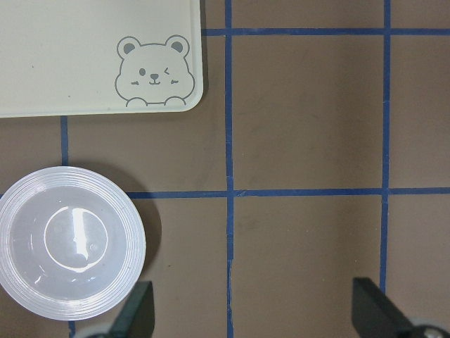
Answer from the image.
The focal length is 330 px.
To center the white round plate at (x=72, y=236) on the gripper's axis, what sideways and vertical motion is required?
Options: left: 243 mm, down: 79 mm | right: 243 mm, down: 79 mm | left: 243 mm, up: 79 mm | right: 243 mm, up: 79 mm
left: 243 mm, down: 79 mm
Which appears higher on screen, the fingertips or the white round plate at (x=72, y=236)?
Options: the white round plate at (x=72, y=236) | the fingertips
the white round plate at (x=72, y=236)
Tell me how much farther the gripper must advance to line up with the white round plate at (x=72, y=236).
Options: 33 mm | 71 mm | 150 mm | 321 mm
321 mm
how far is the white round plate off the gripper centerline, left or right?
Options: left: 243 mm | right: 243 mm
left: 243 mm
